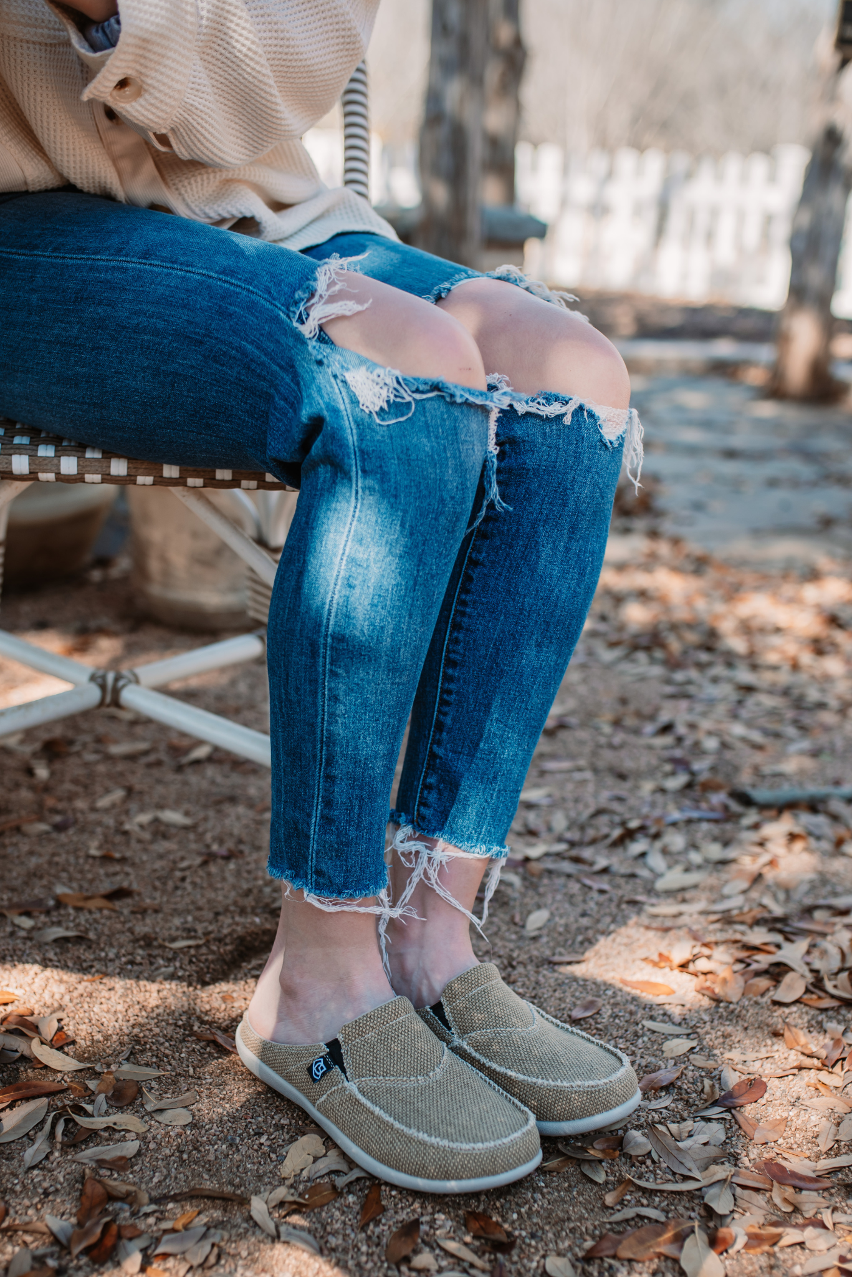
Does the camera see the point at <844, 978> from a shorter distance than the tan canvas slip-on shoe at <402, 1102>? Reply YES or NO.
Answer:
NO
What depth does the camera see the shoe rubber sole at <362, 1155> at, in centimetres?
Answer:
96.7 cm
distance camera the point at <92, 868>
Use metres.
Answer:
1.381 m
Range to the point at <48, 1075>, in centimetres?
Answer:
105.6 cm
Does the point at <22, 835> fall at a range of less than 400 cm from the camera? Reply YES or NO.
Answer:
YES
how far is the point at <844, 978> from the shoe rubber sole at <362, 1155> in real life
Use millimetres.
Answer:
465 mm
